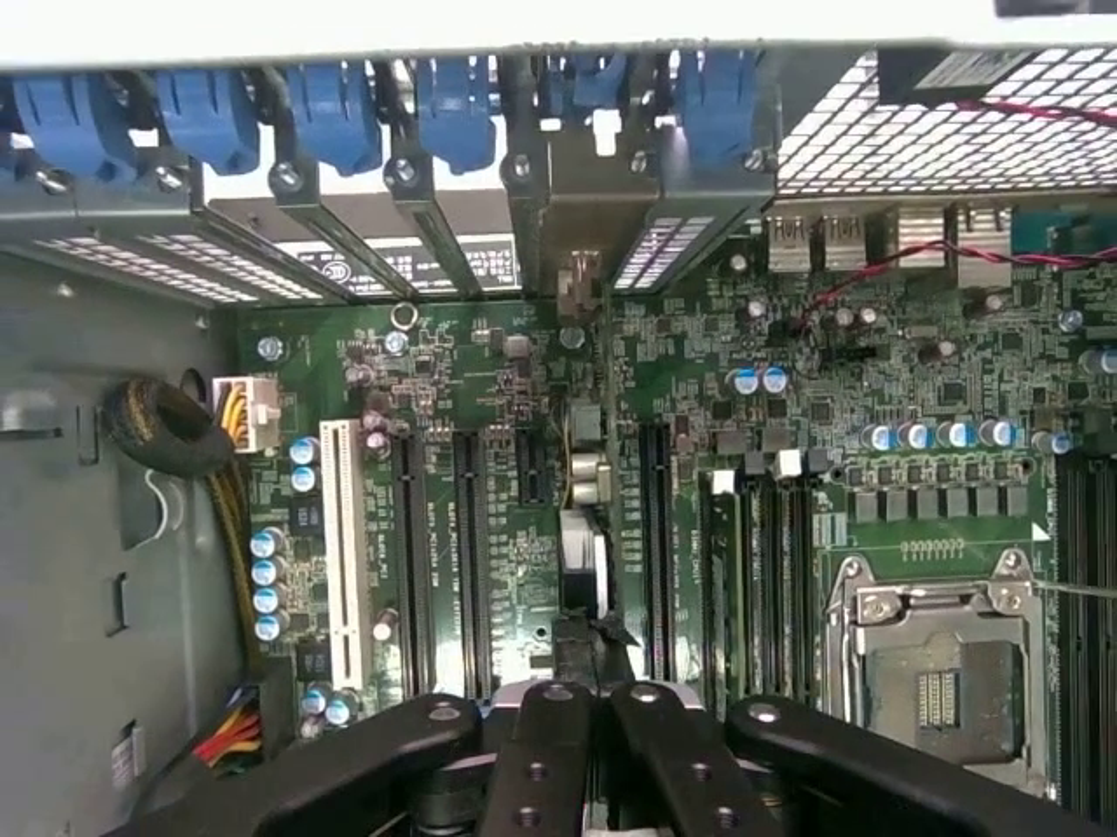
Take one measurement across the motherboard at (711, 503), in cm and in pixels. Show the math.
Physical size ≈ 28.4 cm
Endpoints: (250, 470), (1089, 531)
Size in the image = √((1089 − 250)² + (531 − 470)²) = 841 px
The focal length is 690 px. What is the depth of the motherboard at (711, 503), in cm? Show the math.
Depth = focal length × physical size / size in the image = 690 × 28.4 / 841 = 23.3 cm
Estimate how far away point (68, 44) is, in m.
0.077
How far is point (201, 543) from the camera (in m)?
0.210
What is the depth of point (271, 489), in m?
0.226
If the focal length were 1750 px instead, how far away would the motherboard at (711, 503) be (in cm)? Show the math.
Depth = focal length × physical size / size in the image = 1750 × 28.4 / 841 = 59.1 cm
